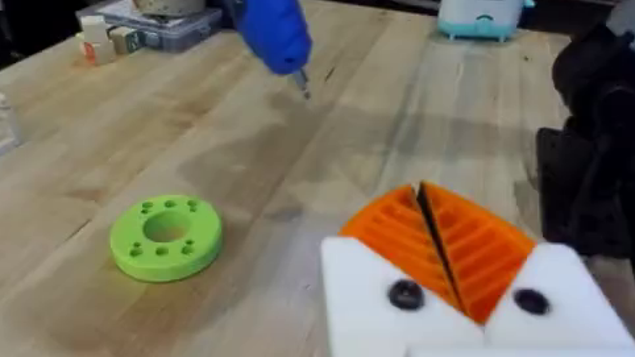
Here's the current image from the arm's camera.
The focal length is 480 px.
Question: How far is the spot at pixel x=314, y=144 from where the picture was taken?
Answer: about 53.4cm

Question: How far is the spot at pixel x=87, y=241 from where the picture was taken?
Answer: about 39.3cm

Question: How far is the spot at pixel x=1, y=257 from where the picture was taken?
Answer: about 37.3cm

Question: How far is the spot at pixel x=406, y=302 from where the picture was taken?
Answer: about 11.1cm

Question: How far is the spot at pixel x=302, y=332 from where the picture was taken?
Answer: about 33.5cm

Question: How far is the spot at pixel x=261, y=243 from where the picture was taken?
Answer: about 40.4cm

